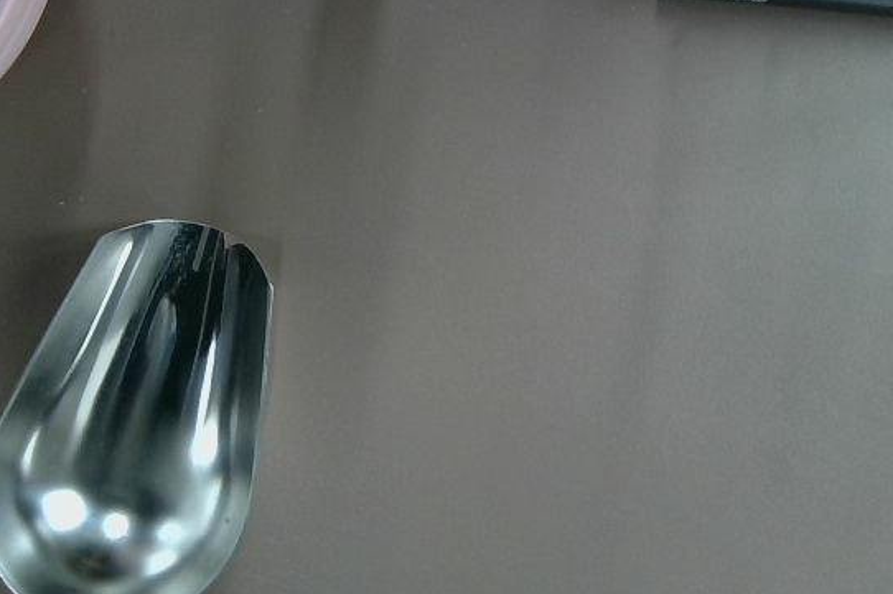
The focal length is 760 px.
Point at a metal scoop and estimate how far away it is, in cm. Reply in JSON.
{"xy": [114, 484], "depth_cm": 29.1}
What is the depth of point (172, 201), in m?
0.312
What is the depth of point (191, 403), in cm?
29.5
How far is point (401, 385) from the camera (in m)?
0.320
